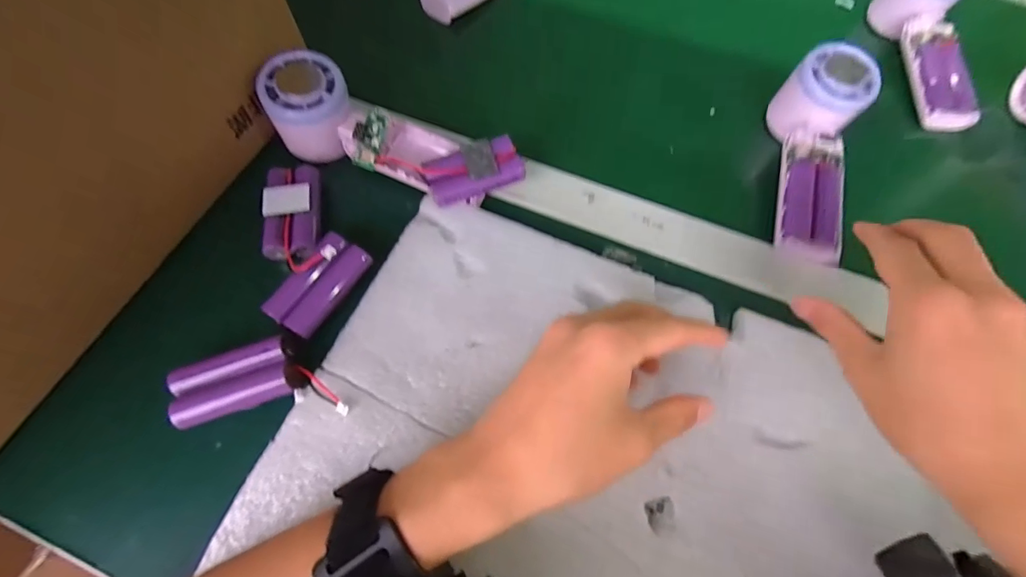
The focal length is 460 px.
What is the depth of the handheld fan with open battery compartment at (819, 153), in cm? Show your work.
Opposite edges: (839, 41), (791, 252)
True span ≈ 16.1 cm
Span in pixels = √((839 − 791)² + (252 − 41)²) = 216 px
Distance = focal length × true span ÷ span in pixels = 460 × 16.1 ÷ 216 = 34.3 cm
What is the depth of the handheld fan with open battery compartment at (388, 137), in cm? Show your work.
Opposite edges: (260, 68), (518, 182)
True span ≈ 19.9 cm
Span in pixels = √((518 − 260)² + (182 − 68)²) = 282 px
Distance = focal length × true span ÷ span in pixels = 460 × 19.9 ÷ 282 = 32.5 cm
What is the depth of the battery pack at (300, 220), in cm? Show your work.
Opposite edges: (284, 167), (284, 261)
True span ≈ 6.5 cm
Span in pixels = 261 − 167 = 94 px
Distance = focal length × true span ÷ span in pixels = 460 × 6.5 ÷ 94 = 31.8 cm
